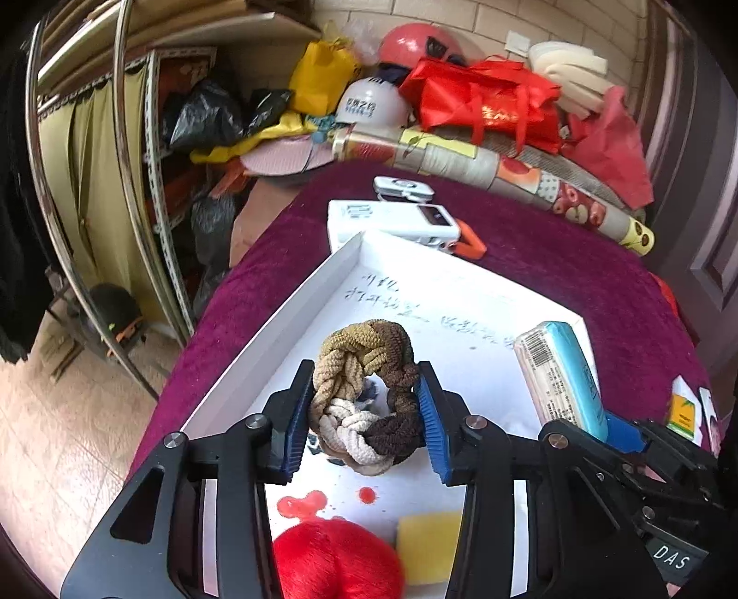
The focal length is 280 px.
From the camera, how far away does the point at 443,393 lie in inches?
3.64

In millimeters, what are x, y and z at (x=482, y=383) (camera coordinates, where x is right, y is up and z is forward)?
(93, -65, 206)

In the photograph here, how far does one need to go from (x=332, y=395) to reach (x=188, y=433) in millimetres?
87

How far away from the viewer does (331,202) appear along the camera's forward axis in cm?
31.1

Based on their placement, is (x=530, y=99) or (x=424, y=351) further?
(x=530, y=99)

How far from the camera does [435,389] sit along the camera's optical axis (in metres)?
0.09

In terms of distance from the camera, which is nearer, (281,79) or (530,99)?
(530,99)

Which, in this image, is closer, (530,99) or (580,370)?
(580,370)

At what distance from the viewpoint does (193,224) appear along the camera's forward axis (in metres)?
0.76

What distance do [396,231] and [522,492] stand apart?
0.861 ft

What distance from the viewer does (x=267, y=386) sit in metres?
0.18

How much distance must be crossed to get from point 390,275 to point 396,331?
6.95 inches

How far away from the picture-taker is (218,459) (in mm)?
63

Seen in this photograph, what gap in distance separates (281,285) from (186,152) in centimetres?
82.3

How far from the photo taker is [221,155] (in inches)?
27.90

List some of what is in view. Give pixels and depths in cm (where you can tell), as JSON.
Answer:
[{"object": "white tray", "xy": [271, 332], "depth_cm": 17.4}, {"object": "braided scrunchie", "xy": [364, 392]}]

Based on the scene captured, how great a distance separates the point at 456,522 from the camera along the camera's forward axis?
0.11m

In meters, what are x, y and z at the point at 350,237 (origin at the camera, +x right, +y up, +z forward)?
(-0.015, 0.064, 0.278)
